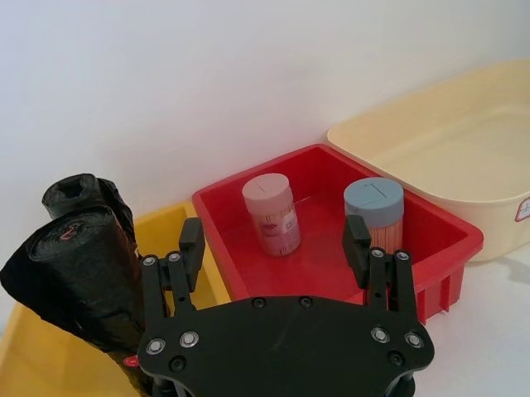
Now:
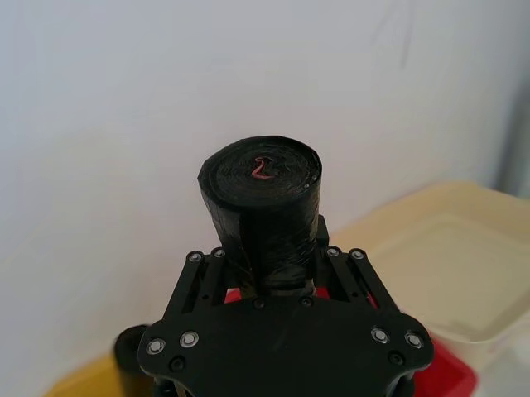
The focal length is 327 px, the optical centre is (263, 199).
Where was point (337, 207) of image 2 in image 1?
[338, 92]
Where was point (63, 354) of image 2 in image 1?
hidden
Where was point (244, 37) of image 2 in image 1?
out of view
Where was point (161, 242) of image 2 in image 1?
[120, 115]
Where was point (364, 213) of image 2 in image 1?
[378, 104]
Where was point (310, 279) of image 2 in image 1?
moved
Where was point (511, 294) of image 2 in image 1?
out of view
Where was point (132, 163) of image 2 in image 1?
[65, 17]
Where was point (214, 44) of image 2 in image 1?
out of view
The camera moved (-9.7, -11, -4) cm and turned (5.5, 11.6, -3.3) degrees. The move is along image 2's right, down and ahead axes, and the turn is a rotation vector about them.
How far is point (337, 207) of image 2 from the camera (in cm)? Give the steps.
Match in image 1: (338, 92)
Lens distortion: small
With the camera's turn undone = (338, 92) rotated by (-5.5, -11.6, 3.3) degrees = (274, 131)
Parallax in y = 131 − 207 = -76 px
Pixels from centre = 131 − 199 = -68 px
Depth = (focal length × move down − pixels from centre × move ahead) ÷ parallax = (327 × (-11) − (-68) × (-4)) ÷ (-76) = (-3597 − 272) ÷ (-76) = -3869 ÷ (-76) = 50.9 cm
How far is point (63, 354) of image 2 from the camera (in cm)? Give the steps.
Match in image 1: hidden, so can't triangulate
Depth ≈ 32.8 cm
